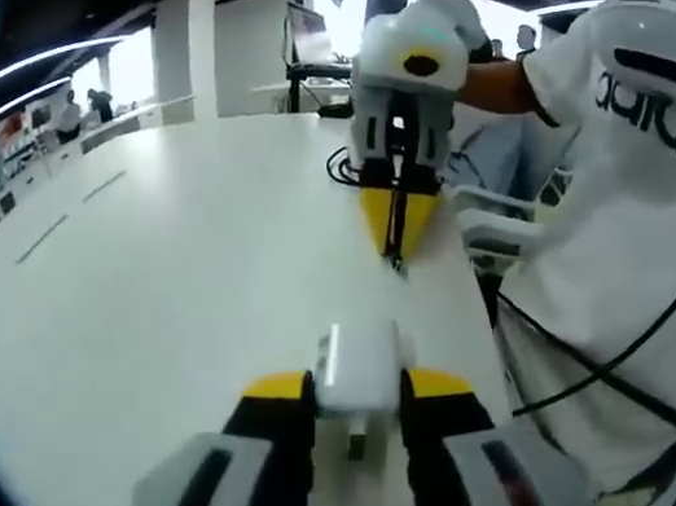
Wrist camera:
Under 60 cm from the camera, the laptop at (310, 39)?
(A) Yes
(B) No
(B) No
How far is the white chair at (501, 225) away from the charger at (360, 370)?
(A) 41.5 cm
(B) 344.1 cm
(C) 170.0 cm
(D) 84.0 cm
(A) 41.5 cm
Say which is more distant from the camera: the wide white table at (165, 272) or the charger at (360, 370).
(A) the wide white table
(B) the charger
(A) the wide white table
Between the wide white table at (165, 272) and the laptop at (310, 39), how far is it?
(A) 28.9 cm
(B) 169.2 cm
(C) 93.9 cm
(D) 52.1 cm
(C) 93.9 cm
i need the depth for the spot at pixel (336, 14)
(A) 1184.7 cm
(B) 313.5 cm
(C) 2302.8 cm
(D) 609.5 cm
(B) 313.5 cm
What is the distance between the camera and the spot at pixel (398, 197)?
(A) 20.5 cm
(B) 5.8 cm
(C) 13.4 cm
(D) 8.8 cm
(A) 20.5 cm
For this image, determine the depth of the white chair at (501, 225).
(A) 57.6 cm
(B) 40.4 cm
(B) 40.4 cm
Depth of the spot at pixel (416, 30) from the viewer?
(A) 12.3 cm
(B) 7.0 cm
(A) 12.3 cm
